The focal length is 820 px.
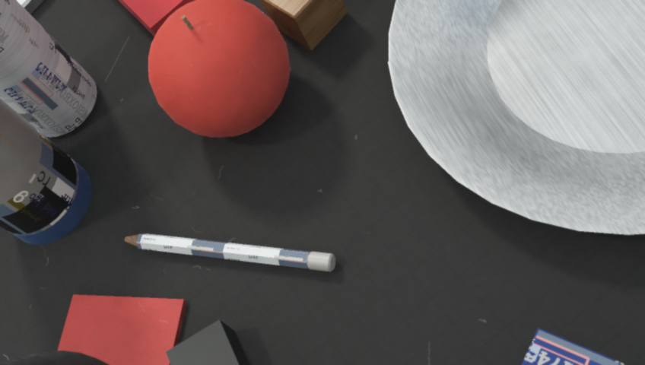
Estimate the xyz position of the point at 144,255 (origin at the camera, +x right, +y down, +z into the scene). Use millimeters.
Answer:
(-106, 44, 487)

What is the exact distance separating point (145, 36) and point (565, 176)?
30.8cm

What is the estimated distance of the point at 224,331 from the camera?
0.42 meters

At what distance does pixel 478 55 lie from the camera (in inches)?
18.59

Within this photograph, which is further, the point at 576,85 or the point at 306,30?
the point at 306,30

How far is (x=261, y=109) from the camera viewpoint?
46.6cm

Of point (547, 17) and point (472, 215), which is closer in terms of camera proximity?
point (472, 215)

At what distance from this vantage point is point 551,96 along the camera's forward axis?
44.7 centimetres

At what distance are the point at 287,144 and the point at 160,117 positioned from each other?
0.10 m

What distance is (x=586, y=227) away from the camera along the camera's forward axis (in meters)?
0.39

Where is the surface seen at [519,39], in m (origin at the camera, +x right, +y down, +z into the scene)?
(0.113, -0.083, 0.470)

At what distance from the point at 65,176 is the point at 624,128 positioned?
12.67 inches

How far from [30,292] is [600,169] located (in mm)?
340

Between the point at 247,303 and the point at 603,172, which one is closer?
the point at 603,172

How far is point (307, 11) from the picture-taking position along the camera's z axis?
49.4 centimetres

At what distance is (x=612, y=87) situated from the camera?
439mm

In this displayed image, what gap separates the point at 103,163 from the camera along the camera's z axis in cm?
52.9

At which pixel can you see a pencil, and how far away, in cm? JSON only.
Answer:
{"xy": [234, 252], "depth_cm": 45.8}
